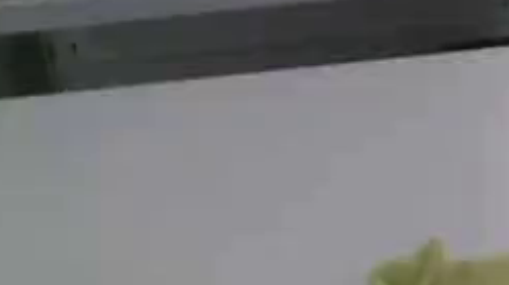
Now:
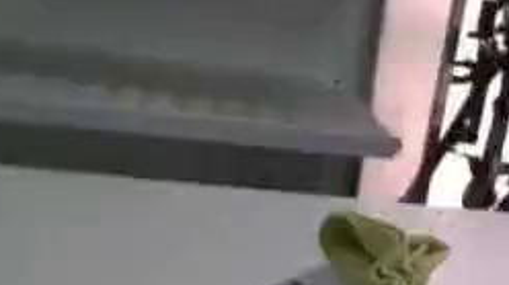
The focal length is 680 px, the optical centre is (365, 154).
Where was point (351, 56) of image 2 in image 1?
out of view
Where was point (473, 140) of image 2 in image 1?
out of view
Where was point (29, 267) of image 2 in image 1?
[453, 225]
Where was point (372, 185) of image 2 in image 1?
out of view
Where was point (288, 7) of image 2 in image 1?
out of view
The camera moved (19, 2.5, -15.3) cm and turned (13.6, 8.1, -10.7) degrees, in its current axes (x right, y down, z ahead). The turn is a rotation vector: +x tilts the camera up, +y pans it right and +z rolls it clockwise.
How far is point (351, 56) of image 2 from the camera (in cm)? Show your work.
In image 1: out of view, so can't triangulate
Estimated depth ≈ 145.2 cm
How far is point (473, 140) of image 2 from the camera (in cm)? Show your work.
In image 1: out of view, so can't triangulate
Estimated depth ≈ 146.8 cm
